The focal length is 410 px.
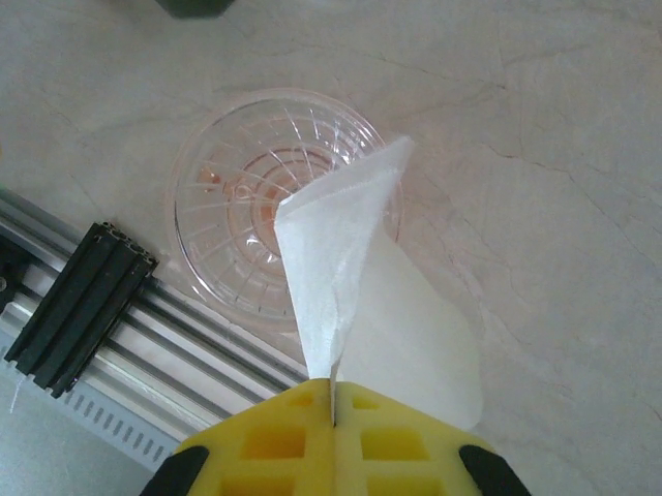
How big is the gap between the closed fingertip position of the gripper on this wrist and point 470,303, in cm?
26.8

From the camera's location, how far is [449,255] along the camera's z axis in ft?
1.090

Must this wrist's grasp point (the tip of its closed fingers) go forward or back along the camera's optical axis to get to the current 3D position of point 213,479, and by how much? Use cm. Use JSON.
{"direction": "back", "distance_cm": 3.7}

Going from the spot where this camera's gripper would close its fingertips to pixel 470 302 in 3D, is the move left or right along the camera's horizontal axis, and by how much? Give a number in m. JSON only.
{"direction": "right", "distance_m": 0.117}

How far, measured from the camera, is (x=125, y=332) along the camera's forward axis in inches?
14.44

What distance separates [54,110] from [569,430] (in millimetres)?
520

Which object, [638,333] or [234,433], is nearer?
[234,433]

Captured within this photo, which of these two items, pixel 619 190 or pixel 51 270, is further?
pixel 51 270

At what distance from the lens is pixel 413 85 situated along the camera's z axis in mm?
323

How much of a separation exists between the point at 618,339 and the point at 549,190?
0.436ft

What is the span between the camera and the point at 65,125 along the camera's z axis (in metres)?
0.354

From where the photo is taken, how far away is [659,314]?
1.049 feet

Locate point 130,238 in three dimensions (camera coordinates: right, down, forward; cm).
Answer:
(-17.3, -1.0, 35.7)

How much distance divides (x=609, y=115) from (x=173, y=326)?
0.398m

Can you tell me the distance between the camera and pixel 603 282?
0.322 meters

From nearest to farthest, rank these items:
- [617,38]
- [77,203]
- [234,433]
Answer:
[234,433], [617,38], [77,203]

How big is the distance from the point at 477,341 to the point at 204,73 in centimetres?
31.9

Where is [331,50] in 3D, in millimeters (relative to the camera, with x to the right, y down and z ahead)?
(4, -161, 327)

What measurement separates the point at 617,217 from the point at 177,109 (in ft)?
1.209

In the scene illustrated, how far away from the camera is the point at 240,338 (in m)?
0.356

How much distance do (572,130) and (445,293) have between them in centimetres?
16.1

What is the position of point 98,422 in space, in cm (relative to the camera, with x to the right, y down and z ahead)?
(-21.3, 16.2, 37.7)

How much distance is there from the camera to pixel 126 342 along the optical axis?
0.368m

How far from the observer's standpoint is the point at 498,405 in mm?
339

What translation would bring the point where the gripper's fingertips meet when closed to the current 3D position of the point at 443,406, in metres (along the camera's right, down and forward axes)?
(0.094, 0.093, 0.237)

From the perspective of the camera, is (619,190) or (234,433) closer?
(234,433)

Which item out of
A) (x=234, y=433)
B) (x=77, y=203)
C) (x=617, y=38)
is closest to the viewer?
(x=234, y=433)
